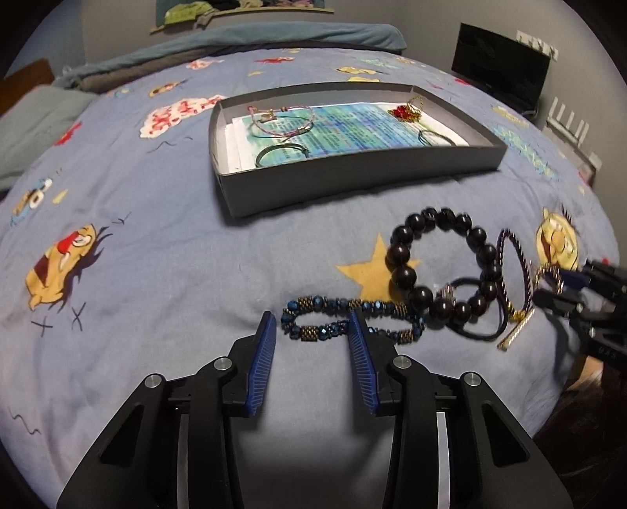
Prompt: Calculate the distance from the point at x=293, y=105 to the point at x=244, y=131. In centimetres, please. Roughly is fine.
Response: 8 centimetres

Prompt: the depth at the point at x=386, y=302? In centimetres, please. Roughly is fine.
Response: 13 centimetres

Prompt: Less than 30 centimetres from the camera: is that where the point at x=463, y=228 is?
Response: yes

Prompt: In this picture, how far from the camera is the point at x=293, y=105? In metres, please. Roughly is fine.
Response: 0.27 metres

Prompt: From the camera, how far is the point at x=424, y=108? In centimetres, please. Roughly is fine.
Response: 28 centimetres

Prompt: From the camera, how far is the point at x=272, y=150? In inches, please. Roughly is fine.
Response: 8 inches

